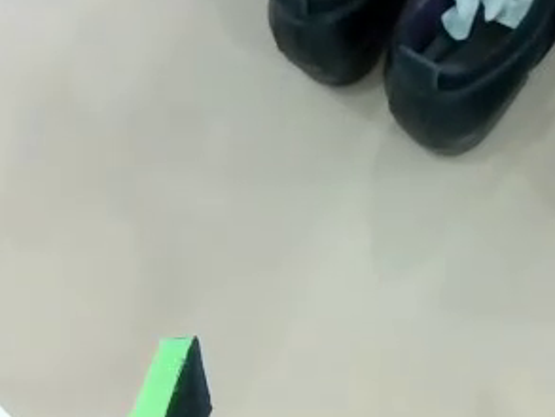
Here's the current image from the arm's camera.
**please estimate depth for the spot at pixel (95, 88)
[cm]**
It's roughly 50.6 centimeters from the lens.

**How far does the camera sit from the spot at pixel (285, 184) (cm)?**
I'd say 44.4 centimeters.

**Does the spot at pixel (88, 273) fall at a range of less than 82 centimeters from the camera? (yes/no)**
yes

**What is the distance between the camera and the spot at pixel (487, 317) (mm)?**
390 millimeters from the camera.

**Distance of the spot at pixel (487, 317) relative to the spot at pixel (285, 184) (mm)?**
Roughly 152 millimeters.

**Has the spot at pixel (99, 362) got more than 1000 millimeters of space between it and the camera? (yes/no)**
no

